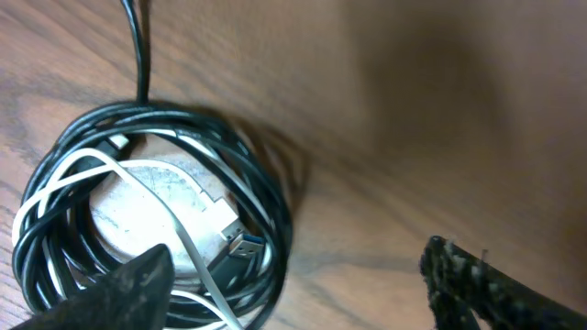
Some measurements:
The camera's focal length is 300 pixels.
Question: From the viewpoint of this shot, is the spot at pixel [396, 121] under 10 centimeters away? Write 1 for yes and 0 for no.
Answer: 0

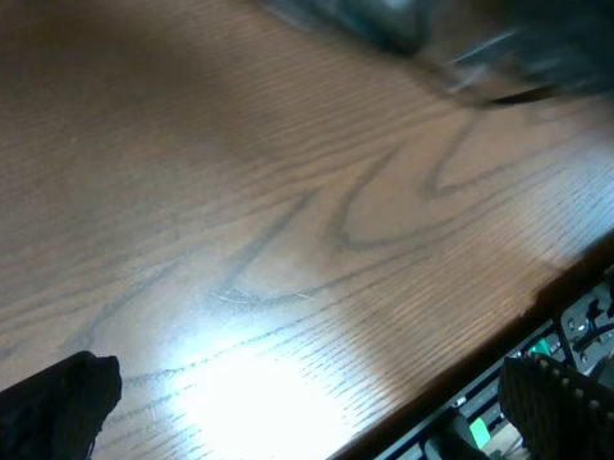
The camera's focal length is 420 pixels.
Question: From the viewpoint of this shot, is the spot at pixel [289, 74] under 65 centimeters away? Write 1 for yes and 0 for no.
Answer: 1

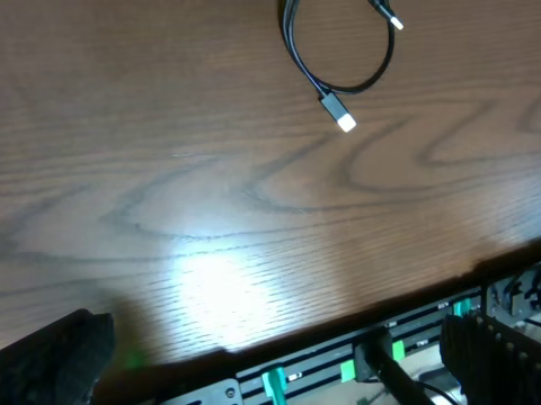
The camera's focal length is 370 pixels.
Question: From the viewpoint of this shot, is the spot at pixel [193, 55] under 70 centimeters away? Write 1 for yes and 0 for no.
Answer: 1

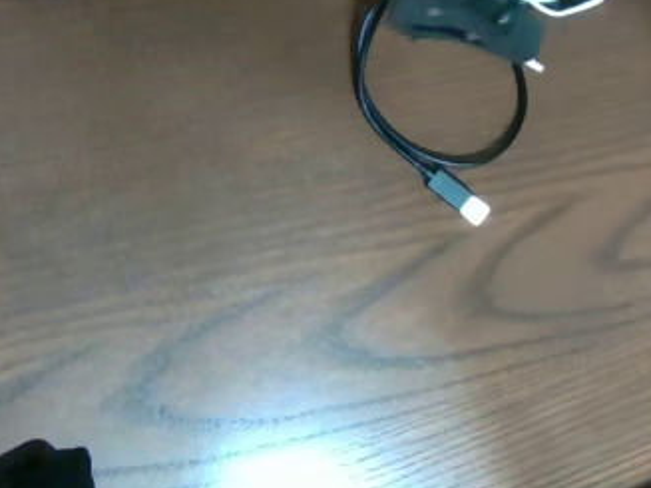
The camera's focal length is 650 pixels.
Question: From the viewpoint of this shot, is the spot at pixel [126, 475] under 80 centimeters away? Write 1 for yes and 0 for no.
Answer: 1

